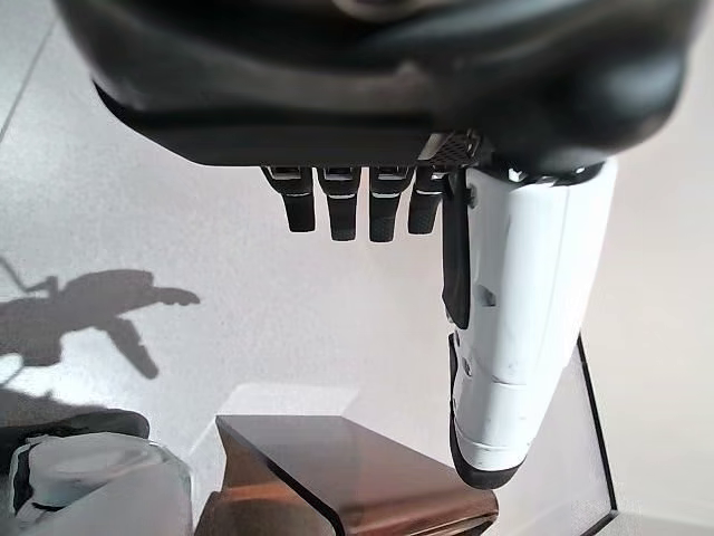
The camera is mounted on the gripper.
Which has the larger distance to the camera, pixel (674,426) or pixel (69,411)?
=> I think pixel (674,426).
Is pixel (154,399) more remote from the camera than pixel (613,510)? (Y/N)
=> N
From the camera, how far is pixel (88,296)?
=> 54.8 cm from the camera.
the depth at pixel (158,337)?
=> 59.4 cm.
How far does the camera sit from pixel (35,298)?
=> Roughly 51.0 cm.
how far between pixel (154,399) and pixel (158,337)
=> 9.4 cm
